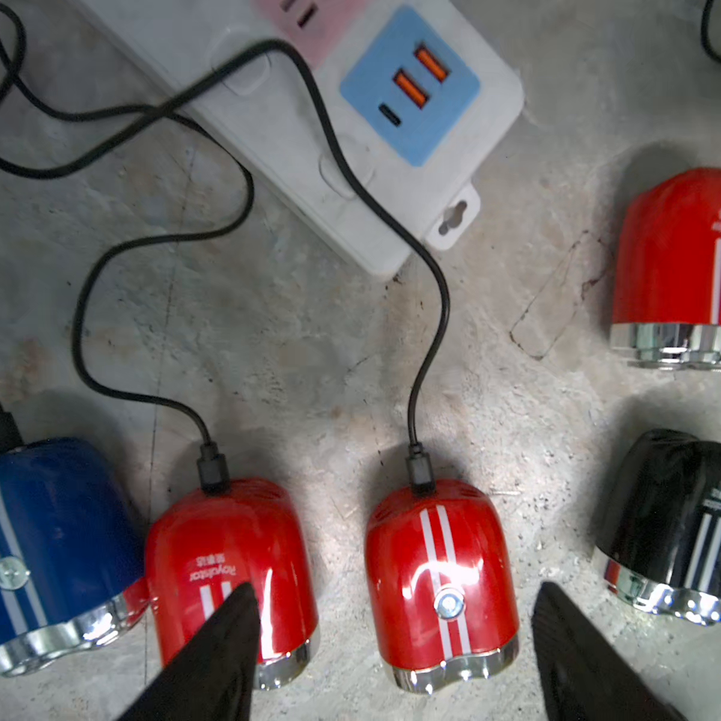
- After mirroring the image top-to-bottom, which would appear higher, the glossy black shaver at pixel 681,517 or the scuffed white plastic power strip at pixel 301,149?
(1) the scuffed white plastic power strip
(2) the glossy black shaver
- 2
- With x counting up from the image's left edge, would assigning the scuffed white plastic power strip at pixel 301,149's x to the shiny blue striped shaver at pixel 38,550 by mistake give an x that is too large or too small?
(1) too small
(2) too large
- 2
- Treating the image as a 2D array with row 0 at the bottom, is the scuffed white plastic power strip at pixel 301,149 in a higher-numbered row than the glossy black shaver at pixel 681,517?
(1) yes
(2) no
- 1
